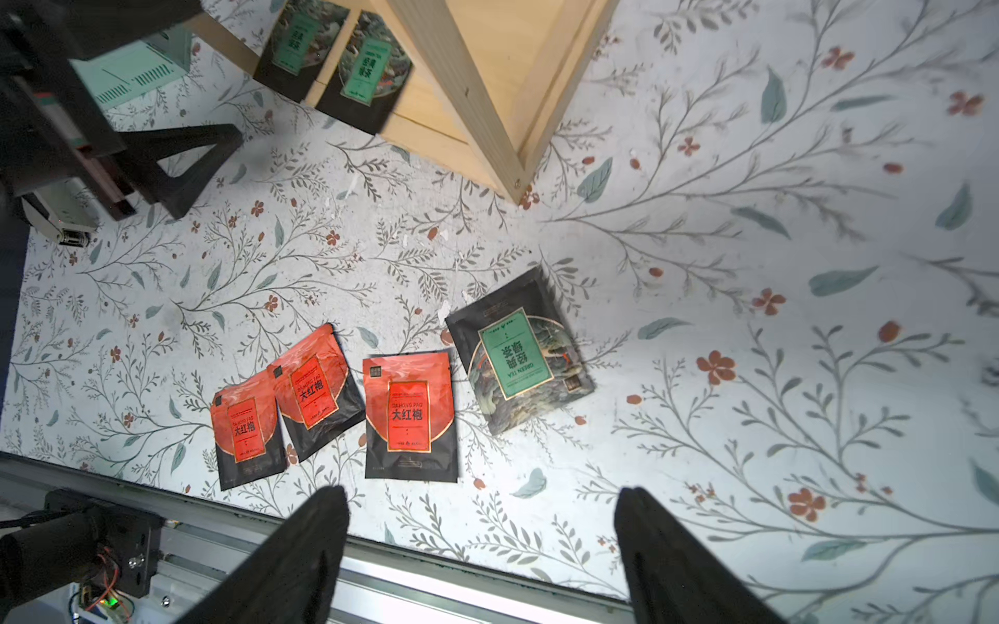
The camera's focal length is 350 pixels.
**tcp to the bag at [522, 360] along the approach axis, how far
Roughly is fine. Answer in a sentence.**
That'd be 14 centimetres.

**Quick one: is the bag at [522, 360] leftward of the tool tip? Answer yes or no.**
no

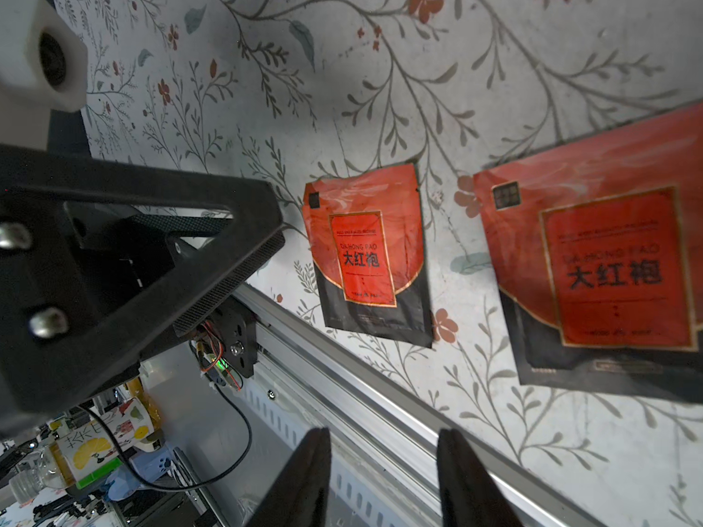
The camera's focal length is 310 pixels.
**tcp to the bag at [364, 212] along the approach axis, how far
Roughly is fine. Answer in a sentence.**
That'd be 10 centimetres.

**Quick one: is the bag at [364, 212] leftward of the tool tip? Answer yes or no.**
yes

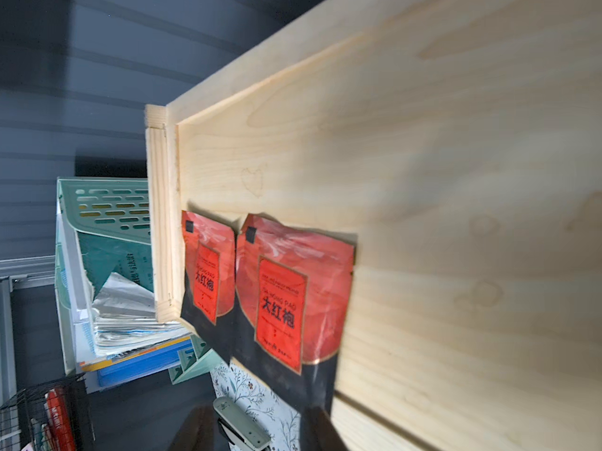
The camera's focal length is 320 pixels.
**tcp to the bag at [293, 266] along the approach axis, how far
Roughly is fine. Answer in a sentence.**
That'd be 7 centimetres.

**Quick one: is the bag at [293, 266] leftward of the tool tip? Answer yes or no.**
no

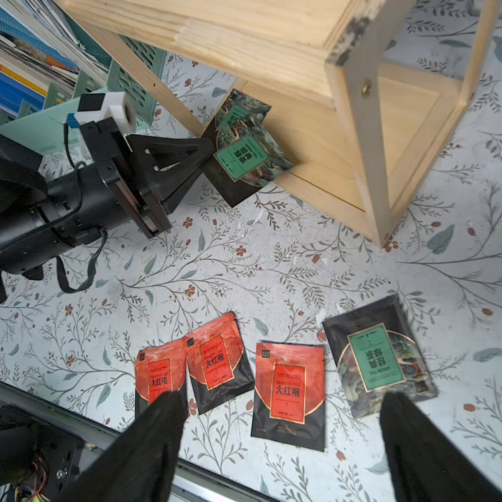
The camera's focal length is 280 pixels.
**tcp to the bag at [289, 364] along the approach axis, how far
Roughly is fine. Answer in a sentence.**
That'd be 16 centimetres.

